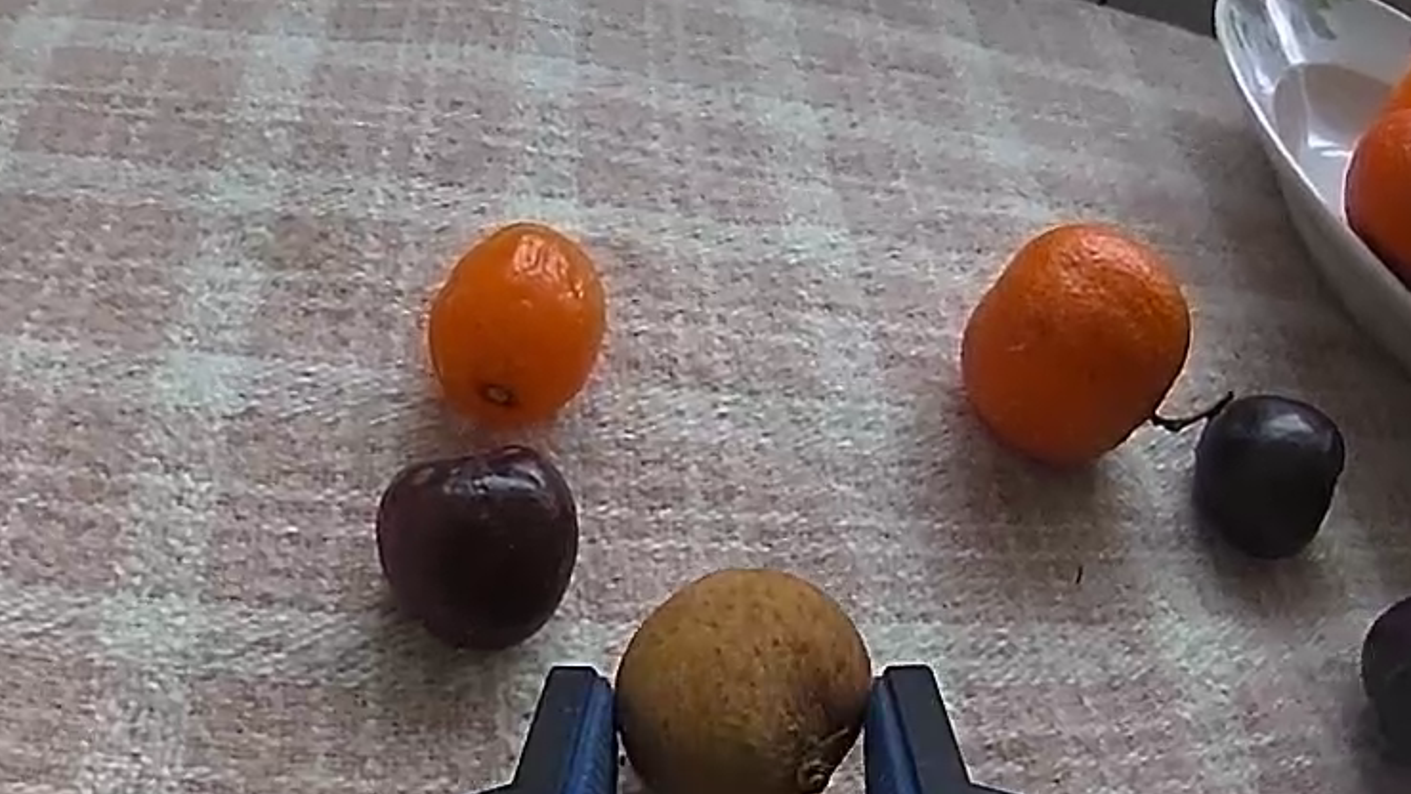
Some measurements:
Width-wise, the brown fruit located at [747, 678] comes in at 28 mm.
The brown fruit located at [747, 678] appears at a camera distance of 116 mm.
